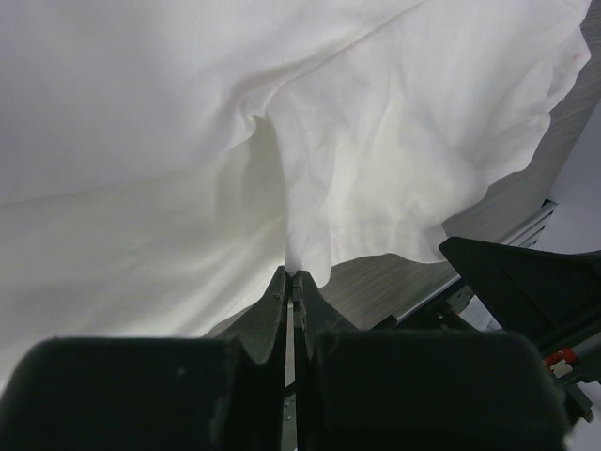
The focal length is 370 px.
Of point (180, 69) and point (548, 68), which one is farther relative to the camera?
point (548, 68)

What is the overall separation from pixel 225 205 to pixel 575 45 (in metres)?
0.28

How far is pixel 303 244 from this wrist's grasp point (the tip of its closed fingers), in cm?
2.0

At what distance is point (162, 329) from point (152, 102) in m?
0.10

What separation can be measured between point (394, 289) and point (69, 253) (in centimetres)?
26.3

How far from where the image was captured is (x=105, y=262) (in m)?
0.13

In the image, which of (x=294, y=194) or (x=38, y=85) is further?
(x=294, y=194)

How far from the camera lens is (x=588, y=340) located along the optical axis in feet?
0.65

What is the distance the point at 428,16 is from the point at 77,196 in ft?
0.53

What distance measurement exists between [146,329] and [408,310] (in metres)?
0.28

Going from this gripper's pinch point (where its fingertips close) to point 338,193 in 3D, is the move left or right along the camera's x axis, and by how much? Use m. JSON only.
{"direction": "right", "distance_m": 0.022}

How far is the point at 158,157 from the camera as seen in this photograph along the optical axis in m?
0.12

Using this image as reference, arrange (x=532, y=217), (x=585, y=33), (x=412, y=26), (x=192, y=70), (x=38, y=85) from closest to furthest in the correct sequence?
(x=38, y=85), (x=192, y=70), (x=412, y=26), (x=585, y=33), (x=532, y=217)

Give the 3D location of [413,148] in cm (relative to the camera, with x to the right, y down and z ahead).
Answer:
(6.0, -4.2, 19.7)

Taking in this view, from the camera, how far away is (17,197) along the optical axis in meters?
0.10

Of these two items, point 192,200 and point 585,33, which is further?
point 585,33

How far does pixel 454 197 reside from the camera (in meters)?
0.22

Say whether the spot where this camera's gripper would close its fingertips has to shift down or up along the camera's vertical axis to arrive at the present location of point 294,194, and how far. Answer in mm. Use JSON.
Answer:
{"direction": "up", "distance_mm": 32}

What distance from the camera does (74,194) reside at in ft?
0.36

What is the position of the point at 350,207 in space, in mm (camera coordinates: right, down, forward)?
(26, -11, 197)

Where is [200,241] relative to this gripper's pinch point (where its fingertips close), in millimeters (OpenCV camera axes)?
(-38, -13, 1)

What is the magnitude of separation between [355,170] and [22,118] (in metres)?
0.13

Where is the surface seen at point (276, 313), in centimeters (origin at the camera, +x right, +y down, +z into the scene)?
(-0.6, 2.2, 9.4)

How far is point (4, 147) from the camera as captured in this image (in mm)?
93

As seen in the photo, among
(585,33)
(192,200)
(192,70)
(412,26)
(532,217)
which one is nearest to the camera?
(192,70)

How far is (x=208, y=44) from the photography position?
11.1 cm

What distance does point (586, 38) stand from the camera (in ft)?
0.99
